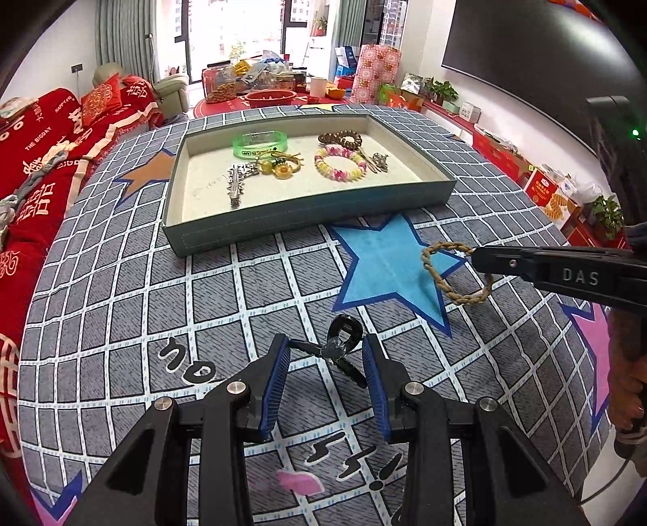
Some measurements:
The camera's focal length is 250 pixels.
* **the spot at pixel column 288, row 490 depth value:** 4 in
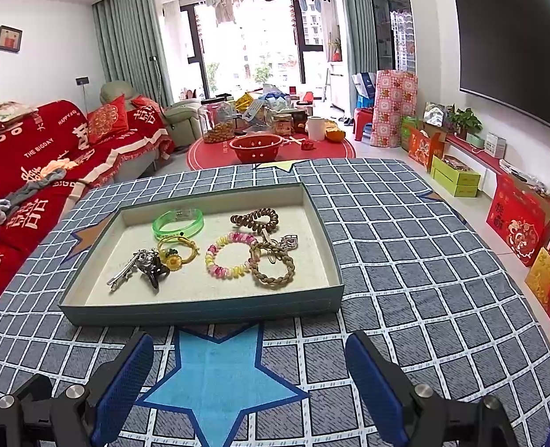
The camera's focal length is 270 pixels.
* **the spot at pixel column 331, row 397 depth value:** 7 in
